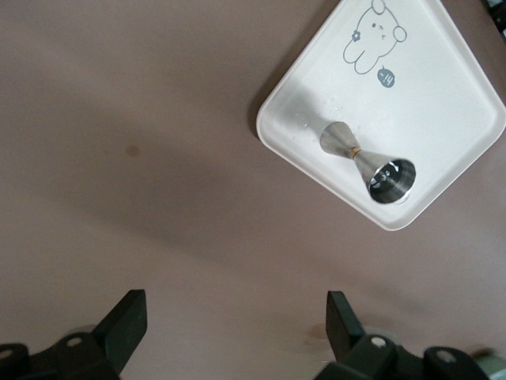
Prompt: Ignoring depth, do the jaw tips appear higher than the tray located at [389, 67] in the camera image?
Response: no

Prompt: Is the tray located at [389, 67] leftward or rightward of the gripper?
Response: right

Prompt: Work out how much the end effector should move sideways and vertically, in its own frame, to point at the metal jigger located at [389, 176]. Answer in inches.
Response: 5.1 to the right and 2.7 up

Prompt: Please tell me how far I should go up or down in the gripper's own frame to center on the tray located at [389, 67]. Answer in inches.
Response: 7.3 up

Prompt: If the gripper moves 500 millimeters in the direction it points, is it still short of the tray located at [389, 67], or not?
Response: no

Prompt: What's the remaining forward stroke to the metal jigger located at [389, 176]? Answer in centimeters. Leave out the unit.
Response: 11.6

